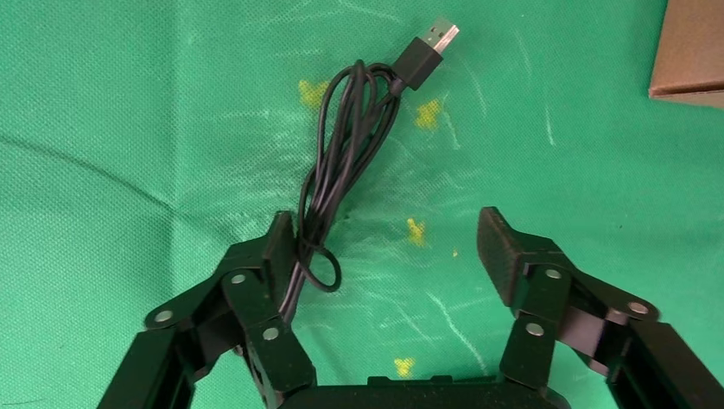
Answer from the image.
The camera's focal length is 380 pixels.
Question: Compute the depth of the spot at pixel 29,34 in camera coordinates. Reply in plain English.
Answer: The camera is separated from the spot at pixel 29,34 by 13.8cm.

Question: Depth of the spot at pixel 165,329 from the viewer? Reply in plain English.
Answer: From the lens, the spot at pixel 165,329 is about 9.2cm away.

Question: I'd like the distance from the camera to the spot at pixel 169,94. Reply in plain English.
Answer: The spot at pixel 169,94 sits 15.3cm from the camera.

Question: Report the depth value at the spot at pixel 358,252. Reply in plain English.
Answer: The spot at pixel 358,252 sits 18.6cm from the camera.

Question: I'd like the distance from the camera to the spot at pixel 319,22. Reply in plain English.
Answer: The picture puts the spot at pixel 319,22 at a depth of 16.1cm.

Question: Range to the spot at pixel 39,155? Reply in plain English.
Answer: Along the camera's viewing axis, the spot at pixel 39,155 is 14.6cm out.

